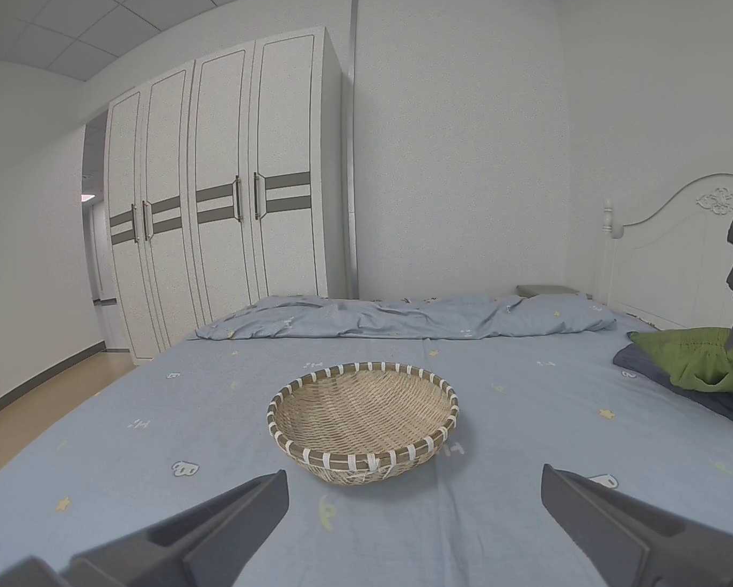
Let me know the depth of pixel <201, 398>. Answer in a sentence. The distance from the camera to pixel <201, 398> comes out to 0.57 m.
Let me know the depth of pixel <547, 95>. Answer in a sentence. The distance from the camera to pixel <547, 95> comes out to 1.54 m.
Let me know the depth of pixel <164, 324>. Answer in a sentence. The distance from the camera to pixel <164, 324> comes out to 1.63 m.
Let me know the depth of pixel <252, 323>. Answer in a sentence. The distance from the camera to pixel <252, 323> comes out to 1.02 m.
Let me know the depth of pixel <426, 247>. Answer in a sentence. The distance from the camera to pixel <426, 247> comes out to 1.87 m.
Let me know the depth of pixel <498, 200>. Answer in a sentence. The distance from the camera to pixel <498, 200> comes out to 1.75 m.
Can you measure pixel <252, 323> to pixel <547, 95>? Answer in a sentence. The real-world distance between pixel <252, 323> and pixel <547, 95> is approximately 2.33 m.
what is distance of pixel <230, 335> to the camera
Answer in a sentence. The distance between the lens and pixel <230, 335> is 1.00 m.
